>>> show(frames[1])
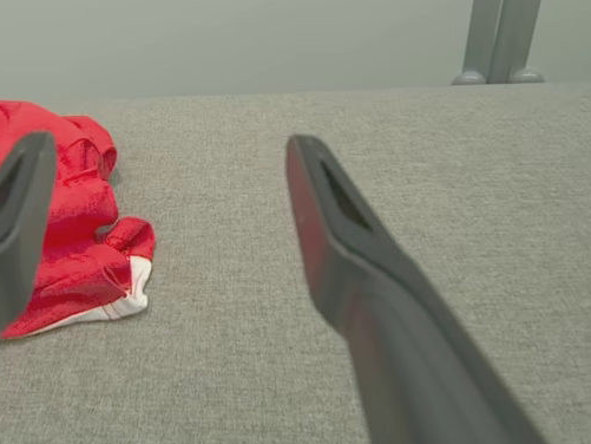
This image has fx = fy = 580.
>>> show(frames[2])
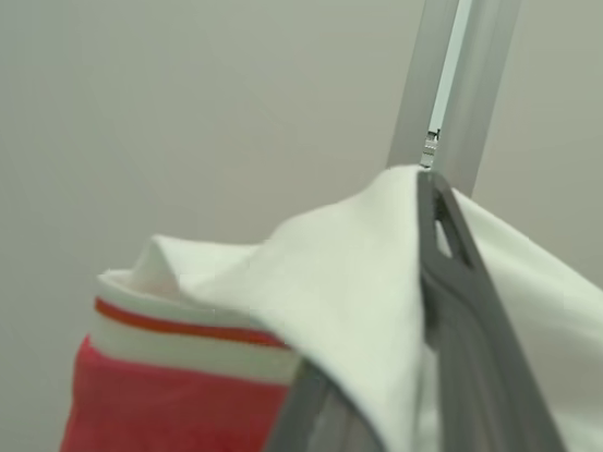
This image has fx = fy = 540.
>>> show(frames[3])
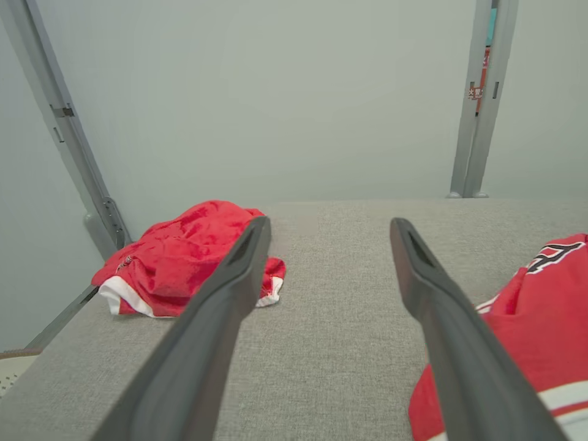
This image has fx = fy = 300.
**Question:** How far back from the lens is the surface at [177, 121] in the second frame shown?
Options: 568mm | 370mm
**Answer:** 370mm

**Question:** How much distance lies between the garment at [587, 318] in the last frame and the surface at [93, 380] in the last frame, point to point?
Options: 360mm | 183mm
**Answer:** 360mm

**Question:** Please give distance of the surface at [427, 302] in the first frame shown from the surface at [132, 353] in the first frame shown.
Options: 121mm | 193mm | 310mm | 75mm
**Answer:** 193mm

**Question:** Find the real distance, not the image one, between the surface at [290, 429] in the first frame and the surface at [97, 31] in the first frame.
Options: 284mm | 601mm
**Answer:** 601mm

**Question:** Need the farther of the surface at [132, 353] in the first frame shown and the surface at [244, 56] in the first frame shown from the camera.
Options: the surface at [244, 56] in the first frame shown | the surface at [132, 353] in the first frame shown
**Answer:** the surface at [244, 56] in the first frame shown

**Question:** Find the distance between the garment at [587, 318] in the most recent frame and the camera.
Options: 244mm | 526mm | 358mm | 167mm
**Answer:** 167mm

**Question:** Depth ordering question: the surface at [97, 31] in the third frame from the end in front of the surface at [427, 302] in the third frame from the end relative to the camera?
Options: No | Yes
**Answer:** No

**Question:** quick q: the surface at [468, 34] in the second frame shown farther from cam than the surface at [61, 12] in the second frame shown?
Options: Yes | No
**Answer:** Yes

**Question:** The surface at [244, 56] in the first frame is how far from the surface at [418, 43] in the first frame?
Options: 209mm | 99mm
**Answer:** 209mm

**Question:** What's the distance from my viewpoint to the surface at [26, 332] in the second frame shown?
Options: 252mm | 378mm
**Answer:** 378mm

